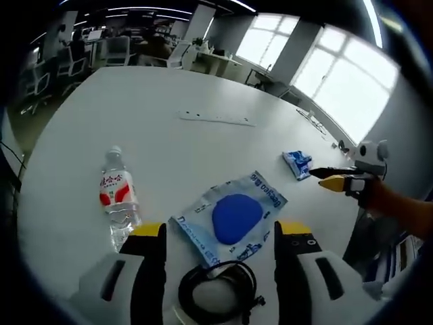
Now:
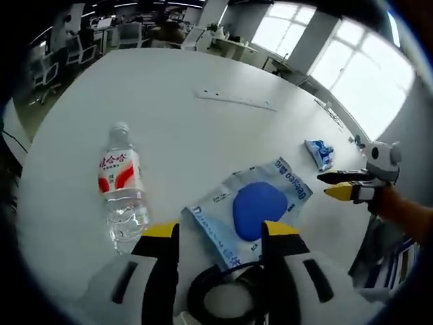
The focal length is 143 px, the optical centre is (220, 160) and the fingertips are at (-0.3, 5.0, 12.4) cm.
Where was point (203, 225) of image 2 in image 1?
[187, 231]
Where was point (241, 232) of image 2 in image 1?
[220, 237]
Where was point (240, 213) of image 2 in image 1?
[219, 221]
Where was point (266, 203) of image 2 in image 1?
[243, 212]
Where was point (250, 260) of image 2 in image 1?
[229, 260]
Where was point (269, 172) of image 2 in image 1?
[245, 185]
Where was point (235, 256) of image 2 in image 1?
[215, 257]
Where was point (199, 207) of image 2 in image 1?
[183, 217]
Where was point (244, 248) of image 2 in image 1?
[223, 250]
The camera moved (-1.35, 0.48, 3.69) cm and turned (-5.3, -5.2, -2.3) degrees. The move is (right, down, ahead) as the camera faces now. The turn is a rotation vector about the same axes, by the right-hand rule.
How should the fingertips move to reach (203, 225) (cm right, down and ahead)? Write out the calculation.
In image 1: (187, 231)
Lens distortion: too large to triangulate
Depth by eye ≈ 15.1 cm
Right of the camera ≈ -1.9 cm
Down from the camera ≈ 7.4 cm
From the fingertips = (right, down, depth) − fingertips = (-1.9, 7.4, 15.1) − (-0.3, 5.0, 12.4) = (-1.6, 2.4, 2.7) cm
Between the fingers? no
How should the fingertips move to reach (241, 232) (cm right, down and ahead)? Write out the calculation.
In image 1: (220, 237)
Lens distortion: too large to triangulate
Depth by eye ≈ 16.3 cm
Right of the camera ≈ 2.7 cm
Down from the camera ≈ 9.0 cm
From the fingertips = (right, down, depth) − fingertips = (2.7, 9.0, 16.3) − (-0.3, 5.0, 12.4) = (3.0, 4.0, 3.9) cm
Between the fingers? no
